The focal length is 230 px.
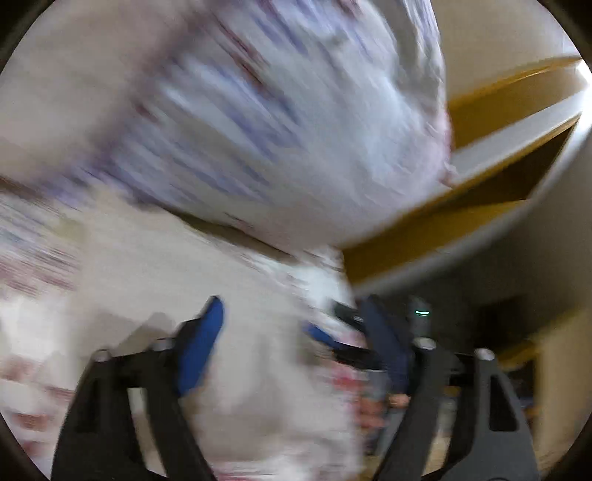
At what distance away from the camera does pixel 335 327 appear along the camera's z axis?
1.345ft

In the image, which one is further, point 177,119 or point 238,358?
point 238,358

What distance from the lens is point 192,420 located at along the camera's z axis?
127mm

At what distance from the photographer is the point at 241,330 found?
0.225 metres

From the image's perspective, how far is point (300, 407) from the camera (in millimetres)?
233

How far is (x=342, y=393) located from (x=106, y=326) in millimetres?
363

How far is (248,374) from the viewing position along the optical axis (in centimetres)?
20.1

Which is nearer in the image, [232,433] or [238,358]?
[232,433]

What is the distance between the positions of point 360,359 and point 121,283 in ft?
0.738

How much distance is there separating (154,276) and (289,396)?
20.2 cm

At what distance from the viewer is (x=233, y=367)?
19.0 cm

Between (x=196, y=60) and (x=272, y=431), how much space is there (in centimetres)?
31.4

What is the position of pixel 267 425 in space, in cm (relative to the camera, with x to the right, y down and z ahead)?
(-2.7, 18.7, 18.0)

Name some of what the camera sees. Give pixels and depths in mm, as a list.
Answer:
- floral cover (122,266): 139 mm

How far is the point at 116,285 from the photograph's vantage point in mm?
129

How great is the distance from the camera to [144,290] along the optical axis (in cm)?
15.0

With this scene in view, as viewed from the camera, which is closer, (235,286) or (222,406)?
(222,406)

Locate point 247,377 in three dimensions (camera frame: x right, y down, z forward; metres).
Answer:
(-0.046, 0.134, 0.198)
